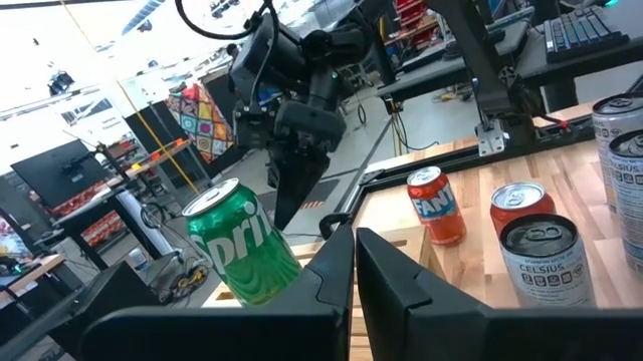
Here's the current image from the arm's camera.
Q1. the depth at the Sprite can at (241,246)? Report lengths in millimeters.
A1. 149 millimeters or so.

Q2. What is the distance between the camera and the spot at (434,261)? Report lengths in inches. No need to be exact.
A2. Roughly 13 inches.

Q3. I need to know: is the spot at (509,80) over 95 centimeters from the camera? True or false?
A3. False

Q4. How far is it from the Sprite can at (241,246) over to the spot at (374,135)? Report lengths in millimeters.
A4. It's about 4065 millimeters.

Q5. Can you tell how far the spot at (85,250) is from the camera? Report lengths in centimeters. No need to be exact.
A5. It's about 288 centimeters away.

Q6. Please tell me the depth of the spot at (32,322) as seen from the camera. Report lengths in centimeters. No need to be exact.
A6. 207 centimeters.

